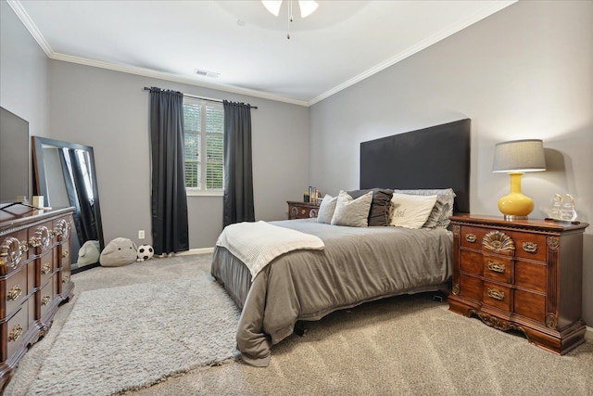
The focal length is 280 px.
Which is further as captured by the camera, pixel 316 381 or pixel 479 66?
pixel 479 66

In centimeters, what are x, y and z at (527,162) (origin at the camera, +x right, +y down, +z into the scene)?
(165, -25, 198)

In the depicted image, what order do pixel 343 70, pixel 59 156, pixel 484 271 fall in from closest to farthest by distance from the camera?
pixel 484 271, pixel 59 156, pixel 343 70

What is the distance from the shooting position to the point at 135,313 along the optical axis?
7.17 feet

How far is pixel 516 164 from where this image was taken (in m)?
2.01

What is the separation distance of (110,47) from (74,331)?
10.1 ft

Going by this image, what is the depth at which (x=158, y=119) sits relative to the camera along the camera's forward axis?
13.1 feet

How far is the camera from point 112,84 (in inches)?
148

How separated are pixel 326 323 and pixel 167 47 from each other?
3.41 m

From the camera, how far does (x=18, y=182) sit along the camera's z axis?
2246 mm

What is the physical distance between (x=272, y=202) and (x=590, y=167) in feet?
12.8

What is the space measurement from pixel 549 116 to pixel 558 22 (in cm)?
68

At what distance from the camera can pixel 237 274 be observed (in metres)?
2.21

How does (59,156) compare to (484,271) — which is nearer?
(484,271)

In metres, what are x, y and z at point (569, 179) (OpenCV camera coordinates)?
(1.99, -0.13, 2.02)

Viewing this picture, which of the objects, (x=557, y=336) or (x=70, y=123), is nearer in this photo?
(x=557, y=336)

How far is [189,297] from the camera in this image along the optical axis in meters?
2.54

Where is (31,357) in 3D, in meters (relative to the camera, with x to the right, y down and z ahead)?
(-1.54, 0.92, 1.61)

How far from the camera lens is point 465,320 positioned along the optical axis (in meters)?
2.12

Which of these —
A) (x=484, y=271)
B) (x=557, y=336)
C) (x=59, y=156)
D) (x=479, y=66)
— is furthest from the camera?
(x=59, y=156)

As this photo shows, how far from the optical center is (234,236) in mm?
2348

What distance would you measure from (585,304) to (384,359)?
60.8 inches

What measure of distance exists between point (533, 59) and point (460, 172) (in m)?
1.02
